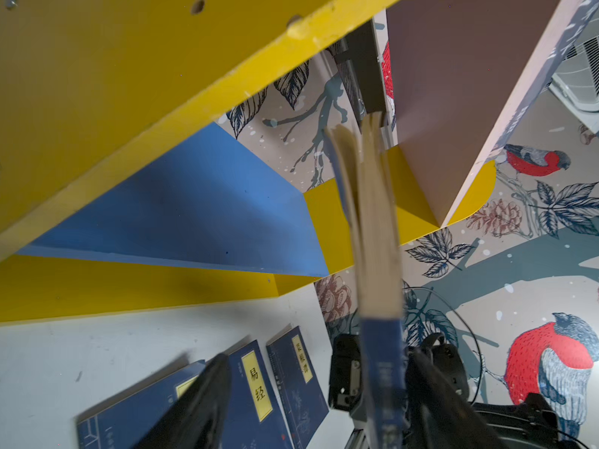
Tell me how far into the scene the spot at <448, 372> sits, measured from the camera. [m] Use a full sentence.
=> The spot at <448, 372> is at a depth of 0.29 m.
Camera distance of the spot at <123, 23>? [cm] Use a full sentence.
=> Relative to the camera, the spot at <123, 23> sits at a depth of 11 cm.
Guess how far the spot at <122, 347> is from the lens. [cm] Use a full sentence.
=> The range from the camera to the spot at <122, 347> is 29 cm.
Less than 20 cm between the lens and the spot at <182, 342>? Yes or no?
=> No.
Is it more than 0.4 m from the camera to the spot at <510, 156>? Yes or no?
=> Yes.
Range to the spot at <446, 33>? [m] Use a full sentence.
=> The distance between the lens and the spot at <446, 33> is 0.19 m.
